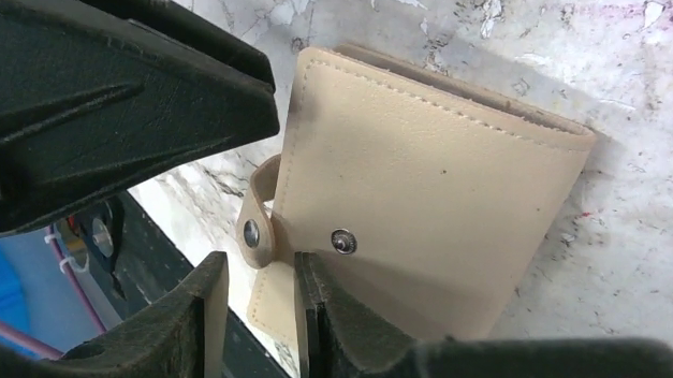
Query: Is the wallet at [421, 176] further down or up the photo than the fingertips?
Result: Up.
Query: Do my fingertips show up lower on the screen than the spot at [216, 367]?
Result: No.
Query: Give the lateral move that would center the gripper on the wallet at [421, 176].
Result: Right by 4 centimetres.
